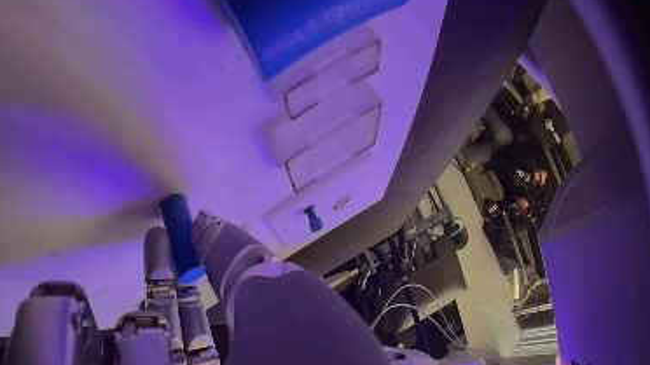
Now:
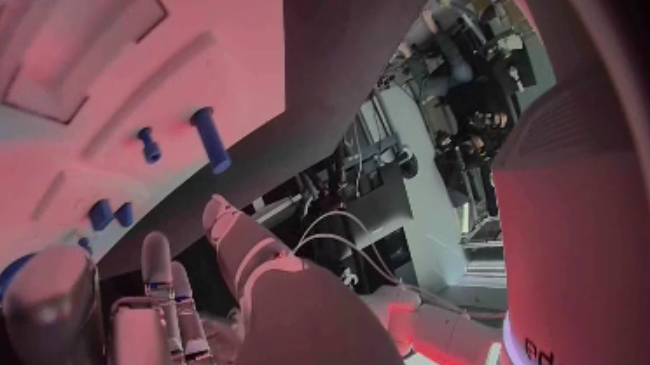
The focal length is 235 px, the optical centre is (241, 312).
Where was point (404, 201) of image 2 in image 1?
[458, 272]
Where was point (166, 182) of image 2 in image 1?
[292, 247]
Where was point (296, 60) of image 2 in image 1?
[401, 161]
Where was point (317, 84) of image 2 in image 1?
[406, 176]
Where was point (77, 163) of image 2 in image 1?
[259, 216]
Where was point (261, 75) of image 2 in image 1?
[380, 173]
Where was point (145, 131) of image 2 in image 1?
[311, 205]
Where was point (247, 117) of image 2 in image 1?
[360, 202]
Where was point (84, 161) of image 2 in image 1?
[264, 216]
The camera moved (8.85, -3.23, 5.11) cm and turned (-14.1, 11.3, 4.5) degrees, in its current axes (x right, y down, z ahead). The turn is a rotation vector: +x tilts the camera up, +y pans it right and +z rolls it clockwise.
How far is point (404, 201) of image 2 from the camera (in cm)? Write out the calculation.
Match in image 1: (458, 272)
Lens distortion: too large to triangulate
Estimated depth ≈ 126.9 cm
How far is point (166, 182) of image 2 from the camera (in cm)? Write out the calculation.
Match in image 1: (292, 247)
Lens distortion: too large to triangulate
Estimated depth ≈ 25.3 cm
